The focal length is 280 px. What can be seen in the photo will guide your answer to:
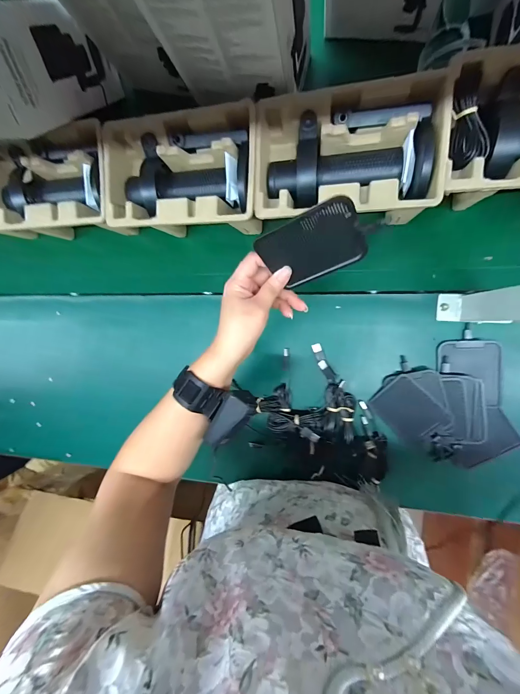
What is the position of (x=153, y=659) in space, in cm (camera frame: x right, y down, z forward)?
(-5.6, 16.4, 14.8)

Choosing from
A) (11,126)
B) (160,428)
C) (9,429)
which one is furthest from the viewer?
(9,429)

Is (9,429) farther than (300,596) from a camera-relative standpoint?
Yes

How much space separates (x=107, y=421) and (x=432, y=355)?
29.06 inches

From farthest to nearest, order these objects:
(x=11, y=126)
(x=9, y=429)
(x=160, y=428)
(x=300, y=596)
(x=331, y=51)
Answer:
(x=9, y=429), (x=331, y=51), (x=11, y=126), (x=160, y=428), (x=300, y=596)

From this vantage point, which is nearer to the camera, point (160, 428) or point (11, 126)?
point (160, 428)

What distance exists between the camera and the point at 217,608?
0.191m

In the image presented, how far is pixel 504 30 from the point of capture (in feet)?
1.184

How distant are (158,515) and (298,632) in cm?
18.1

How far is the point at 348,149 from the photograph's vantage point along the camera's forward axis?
0.364 m

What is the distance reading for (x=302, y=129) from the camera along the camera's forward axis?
36.3 centimetres

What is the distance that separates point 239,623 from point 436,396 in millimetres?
382

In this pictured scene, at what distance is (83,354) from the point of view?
0.615 m

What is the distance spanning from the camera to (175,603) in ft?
0.589

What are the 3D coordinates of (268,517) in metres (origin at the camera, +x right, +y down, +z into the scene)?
(0.010, 0.218, 0.363)

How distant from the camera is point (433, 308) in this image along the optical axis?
1.414 feet

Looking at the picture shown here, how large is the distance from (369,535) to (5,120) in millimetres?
636

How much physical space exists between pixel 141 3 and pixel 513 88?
0.415 m

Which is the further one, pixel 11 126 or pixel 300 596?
pixel 11 126

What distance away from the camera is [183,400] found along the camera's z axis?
0.307m

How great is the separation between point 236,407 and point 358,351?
0.857 ft

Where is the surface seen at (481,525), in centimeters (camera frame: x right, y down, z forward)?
(60.2, 48.7, 77.0)

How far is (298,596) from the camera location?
192 mm
